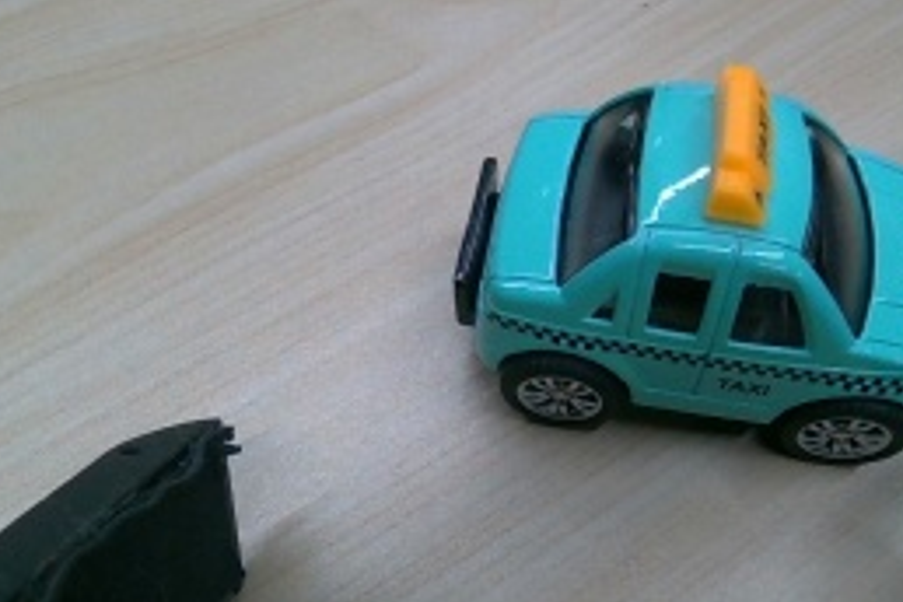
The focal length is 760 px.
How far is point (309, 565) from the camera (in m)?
0.10
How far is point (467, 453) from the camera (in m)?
0.11
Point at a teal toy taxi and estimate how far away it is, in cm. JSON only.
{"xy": [715, 267], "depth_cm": 8.6}
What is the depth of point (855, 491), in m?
0.10
